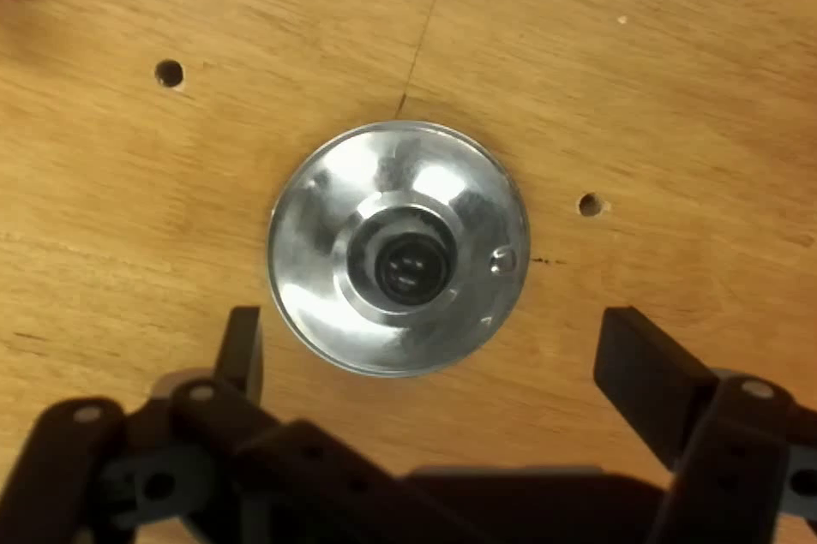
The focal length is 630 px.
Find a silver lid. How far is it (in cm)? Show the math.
Position in the image: (398, 248)
Endpoints: (267, 248), (529, 248)
Apparent size = 529 − 267 = 262 px
Real size ≈ 9.0 cm
Depth = focal length × real size / apparent size = 630 × 9.0 / 262 = 21.6 cm
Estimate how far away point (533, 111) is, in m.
0.218
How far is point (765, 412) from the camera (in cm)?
11.0
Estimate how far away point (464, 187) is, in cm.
20.8
